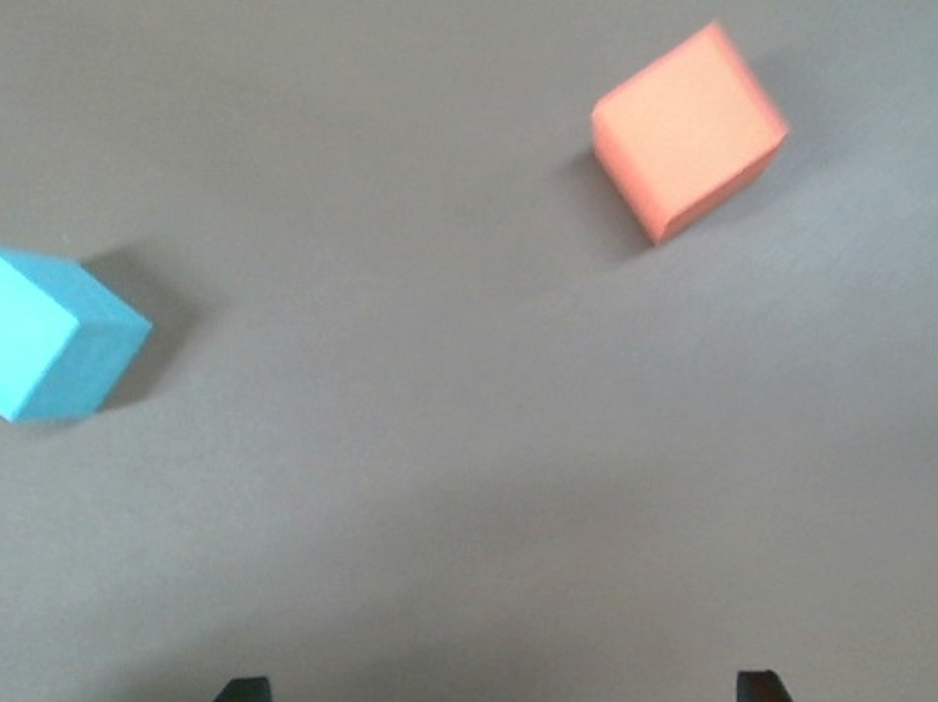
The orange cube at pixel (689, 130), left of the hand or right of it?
Right, judging by the image.

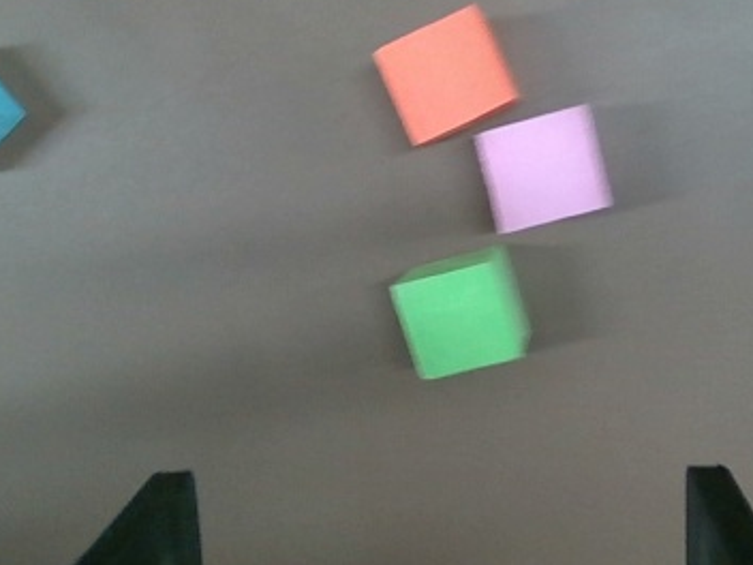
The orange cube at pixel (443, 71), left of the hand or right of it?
Left, judging by the image.

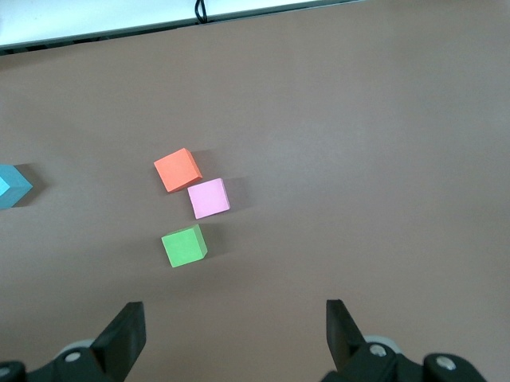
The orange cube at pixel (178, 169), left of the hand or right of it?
Left, judging by the image.

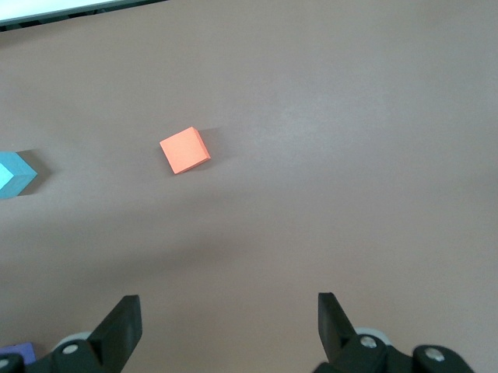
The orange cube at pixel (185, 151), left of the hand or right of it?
Left, judging by the image.

